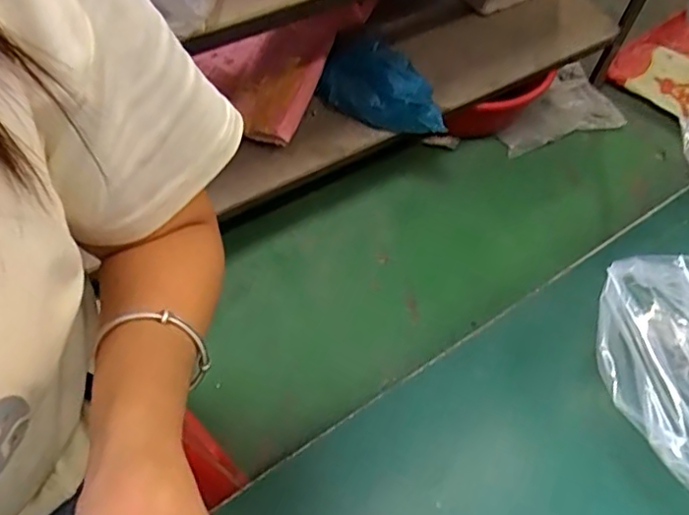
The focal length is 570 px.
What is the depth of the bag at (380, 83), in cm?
114.5
